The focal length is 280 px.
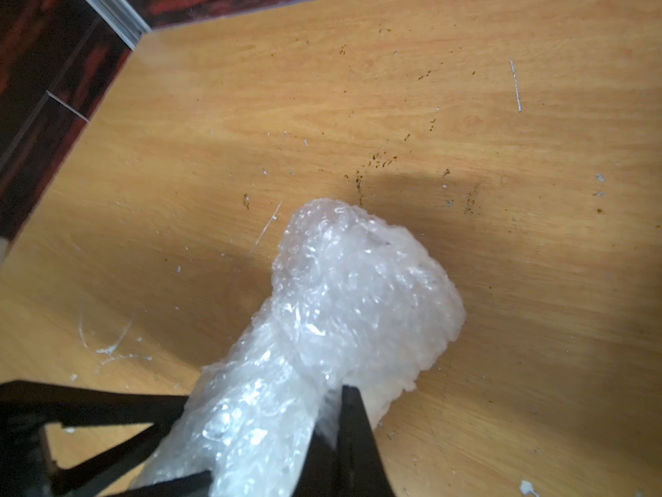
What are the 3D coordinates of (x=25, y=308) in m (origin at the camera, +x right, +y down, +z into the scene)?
(-0.388, 0.071, 0.354)

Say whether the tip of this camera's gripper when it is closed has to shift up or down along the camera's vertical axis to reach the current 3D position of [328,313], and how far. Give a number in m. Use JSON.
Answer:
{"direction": "up", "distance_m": 0.024}

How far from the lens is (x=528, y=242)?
6.99 inches

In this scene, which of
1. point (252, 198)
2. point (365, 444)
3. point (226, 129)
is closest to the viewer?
point (365, 444)

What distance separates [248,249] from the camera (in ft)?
0.840

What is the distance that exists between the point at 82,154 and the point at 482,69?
56.7cm

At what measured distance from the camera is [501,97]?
0.218 m

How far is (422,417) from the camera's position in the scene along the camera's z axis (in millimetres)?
166

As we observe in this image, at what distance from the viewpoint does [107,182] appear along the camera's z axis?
0.388 metres

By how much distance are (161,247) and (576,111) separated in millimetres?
382

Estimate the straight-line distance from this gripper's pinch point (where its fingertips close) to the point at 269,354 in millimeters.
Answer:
40

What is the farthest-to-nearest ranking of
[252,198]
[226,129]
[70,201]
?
[70,201] > [226,129] > [252,198]

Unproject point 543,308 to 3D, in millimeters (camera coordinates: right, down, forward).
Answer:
(125, 33, 163)

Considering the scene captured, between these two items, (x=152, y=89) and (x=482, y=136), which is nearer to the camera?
(x=482, y=136)

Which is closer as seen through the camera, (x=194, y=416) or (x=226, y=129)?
(x=194, y=416)

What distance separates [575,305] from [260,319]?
175 millimetres

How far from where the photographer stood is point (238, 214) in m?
0.276

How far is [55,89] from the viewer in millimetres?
492

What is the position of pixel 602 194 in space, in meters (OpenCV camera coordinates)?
(0.169, -0.031, 0.172)

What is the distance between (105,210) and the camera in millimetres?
366

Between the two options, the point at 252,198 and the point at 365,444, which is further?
the point at 252,198

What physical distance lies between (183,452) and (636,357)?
22.2cm

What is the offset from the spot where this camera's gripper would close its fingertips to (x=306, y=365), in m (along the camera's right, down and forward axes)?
(-0.011, -0.005, 0.020)

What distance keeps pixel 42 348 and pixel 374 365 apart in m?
0.402

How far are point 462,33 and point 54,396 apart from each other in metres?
0.369

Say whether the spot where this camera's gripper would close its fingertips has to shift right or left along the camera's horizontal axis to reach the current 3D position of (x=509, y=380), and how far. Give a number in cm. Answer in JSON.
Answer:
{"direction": "right", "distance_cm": 10.0}

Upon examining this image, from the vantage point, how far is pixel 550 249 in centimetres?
17.2
